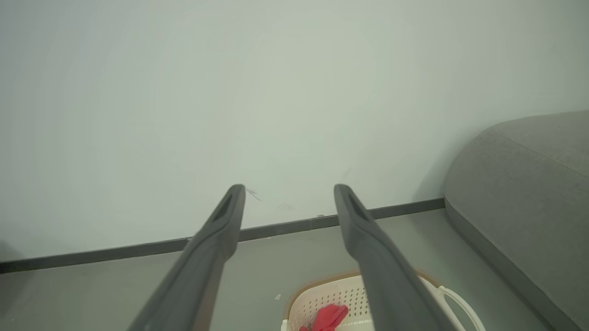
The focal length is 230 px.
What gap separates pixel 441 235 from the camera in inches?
26.14

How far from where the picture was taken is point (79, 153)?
1.554 ft

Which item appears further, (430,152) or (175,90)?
(430,152)

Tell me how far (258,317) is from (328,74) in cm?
55.0

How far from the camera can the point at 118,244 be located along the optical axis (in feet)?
2.066

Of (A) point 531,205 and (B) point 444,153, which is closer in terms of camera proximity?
(A) point 531,205

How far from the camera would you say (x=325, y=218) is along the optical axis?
70.3 cm

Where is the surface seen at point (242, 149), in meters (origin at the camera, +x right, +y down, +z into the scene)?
(-0.123, -0.025, 0.534)

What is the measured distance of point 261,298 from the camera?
0.527m

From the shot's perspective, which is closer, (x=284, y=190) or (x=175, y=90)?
(x=175, y=90)

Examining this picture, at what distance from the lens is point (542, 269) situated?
0.402 m

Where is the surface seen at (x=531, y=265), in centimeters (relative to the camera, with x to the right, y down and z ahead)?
(47.1, 21.0, 42.3)

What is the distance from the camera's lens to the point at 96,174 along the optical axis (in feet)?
1.663

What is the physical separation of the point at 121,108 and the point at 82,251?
490mm

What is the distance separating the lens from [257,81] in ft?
1.497

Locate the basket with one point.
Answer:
[322, 299]

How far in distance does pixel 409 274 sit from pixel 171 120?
1.685ft

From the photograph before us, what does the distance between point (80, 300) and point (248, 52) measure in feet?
2.312
